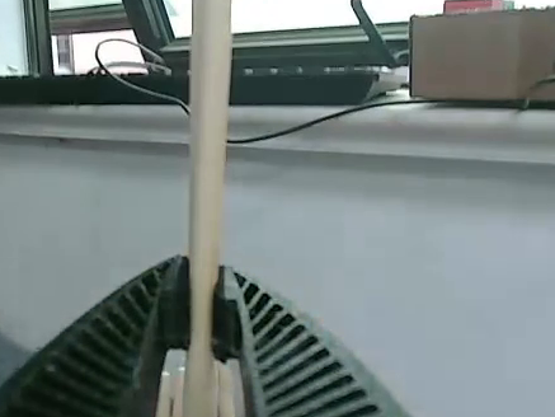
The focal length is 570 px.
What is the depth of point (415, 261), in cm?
39.3
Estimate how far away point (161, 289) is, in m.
0.117
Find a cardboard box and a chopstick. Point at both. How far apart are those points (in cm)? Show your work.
Cardboard box: at (521, 52), depth: about 30.6 cm
Chopstick: at (208, 90), depth: about 11.3 cm
Offset in the image plane: about 16.4 cm
Depth offset = 30.6 - 11.3 = 19.3 cm
Total distance = sqrt(offset in the image plane^2 + depth offset^2) = sqrt(16.4^2 + 19.3^2) = 25.3 cm
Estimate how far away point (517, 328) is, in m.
0.367
